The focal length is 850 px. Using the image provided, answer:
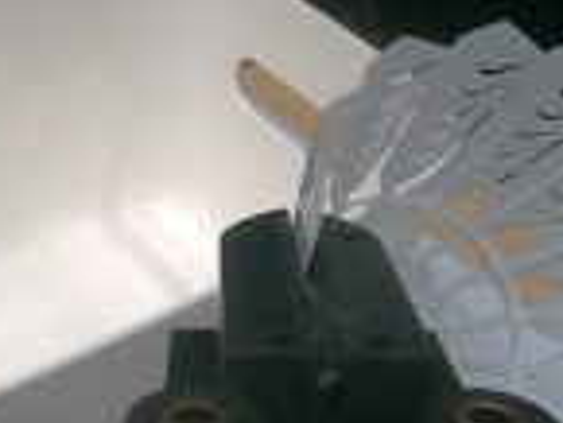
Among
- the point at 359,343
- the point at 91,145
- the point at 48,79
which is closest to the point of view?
the point at 359,343

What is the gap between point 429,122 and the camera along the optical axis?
0.168 meters

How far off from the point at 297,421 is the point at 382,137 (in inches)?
3.66

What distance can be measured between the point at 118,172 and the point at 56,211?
3.7cm

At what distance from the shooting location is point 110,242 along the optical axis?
1.382 feet

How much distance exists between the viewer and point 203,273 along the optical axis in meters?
0.410

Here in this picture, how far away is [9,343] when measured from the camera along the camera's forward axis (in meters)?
0.365

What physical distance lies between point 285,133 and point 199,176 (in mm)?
60

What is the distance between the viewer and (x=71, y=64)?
0.367 m

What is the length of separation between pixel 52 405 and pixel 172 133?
0.224 meters

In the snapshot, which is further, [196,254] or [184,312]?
[196,254]

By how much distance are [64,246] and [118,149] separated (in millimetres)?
55

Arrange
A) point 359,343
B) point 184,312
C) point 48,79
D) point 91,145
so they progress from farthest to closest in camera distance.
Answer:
1. point 91,145
2. point 48,79
3. point 184,312
4. point 359,343

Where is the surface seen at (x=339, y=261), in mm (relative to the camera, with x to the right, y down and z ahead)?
(7, 7, 111)

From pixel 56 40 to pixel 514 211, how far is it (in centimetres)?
24.4

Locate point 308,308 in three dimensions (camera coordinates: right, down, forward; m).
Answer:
(0.003, 0.011, 0.094)

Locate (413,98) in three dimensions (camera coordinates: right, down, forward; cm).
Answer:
(2.5, -2.2, 16.6)

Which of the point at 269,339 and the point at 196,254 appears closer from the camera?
the point at 269,339

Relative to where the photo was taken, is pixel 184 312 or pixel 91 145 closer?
pixel 184 312

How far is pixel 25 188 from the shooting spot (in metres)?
0.390

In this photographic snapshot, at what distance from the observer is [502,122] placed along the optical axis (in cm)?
16.8

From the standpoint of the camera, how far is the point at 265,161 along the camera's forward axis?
0.378m

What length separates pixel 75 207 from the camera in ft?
1.369
